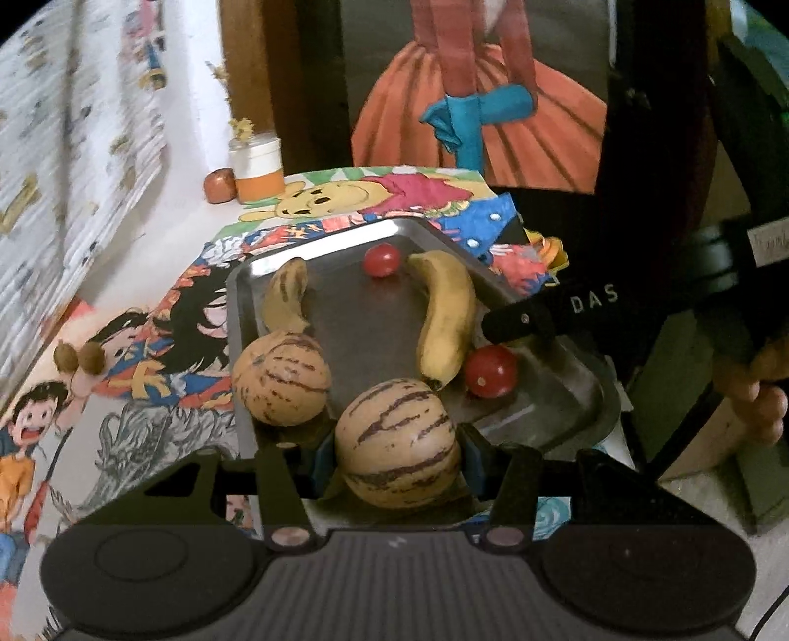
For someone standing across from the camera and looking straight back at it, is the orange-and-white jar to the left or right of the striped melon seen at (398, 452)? right
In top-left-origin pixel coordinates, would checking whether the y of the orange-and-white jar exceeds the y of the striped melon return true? no
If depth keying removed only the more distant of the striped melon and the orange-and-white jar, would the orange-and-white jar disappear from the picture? yes
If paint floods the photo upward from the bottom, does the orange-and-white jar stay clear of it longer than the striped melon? yes
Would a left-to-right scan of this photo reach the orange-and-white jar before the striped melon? yes
